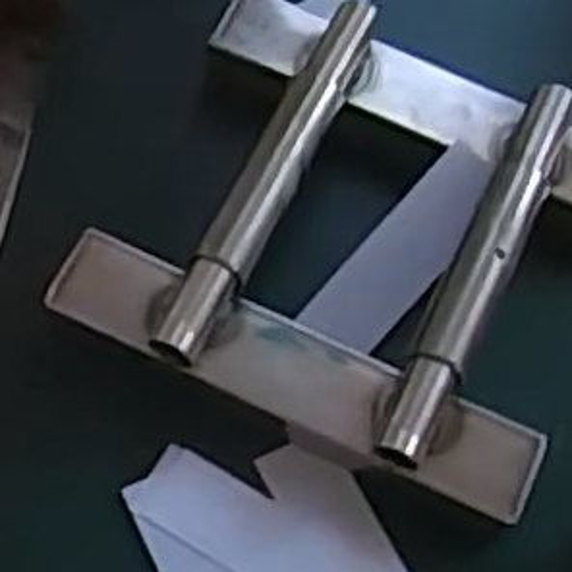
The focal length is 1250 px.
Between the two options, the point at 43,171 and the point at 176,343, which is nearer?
the point at 176,343

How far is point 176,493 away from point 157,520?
0.013 meters

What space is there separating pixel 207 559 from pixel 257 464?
0.042 m

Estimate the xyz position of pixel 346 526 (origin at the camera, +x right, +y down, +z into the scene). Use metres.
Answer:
(0.023, 0.092, 0.475)

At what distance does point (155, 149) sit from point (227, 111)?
35 mm

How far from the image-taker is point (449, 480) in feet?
1.525

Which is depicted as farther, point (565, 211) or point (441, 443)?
point (565, 211)

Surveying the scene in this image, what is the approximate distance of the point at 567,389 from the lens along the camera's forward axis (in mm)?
500

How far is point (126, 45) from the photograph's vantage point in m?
0.569

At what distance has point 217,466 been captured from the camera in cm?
48.2

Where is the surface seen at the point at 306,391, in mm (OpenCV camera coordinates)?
(8, 40, 474)

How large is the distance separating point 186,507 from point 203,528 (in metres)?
0.011

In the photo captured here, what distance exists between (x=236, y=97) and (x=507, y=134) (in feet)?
0.382

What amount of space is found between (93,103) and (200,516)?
194 millimetres

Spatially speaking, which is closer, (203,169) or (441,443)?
(441,443)

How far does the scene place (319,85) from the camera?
1.695 ft

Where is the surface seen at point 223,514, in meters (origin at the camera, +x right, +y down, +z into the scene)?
(-0.024, 0.087, 0.473)

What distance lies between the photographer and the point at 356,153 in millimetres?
534

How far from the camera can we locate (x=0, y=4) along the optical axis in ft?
3.867

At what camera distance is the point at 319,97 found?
1.696 feet

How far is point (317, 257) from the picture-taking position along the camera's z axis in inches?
20.08
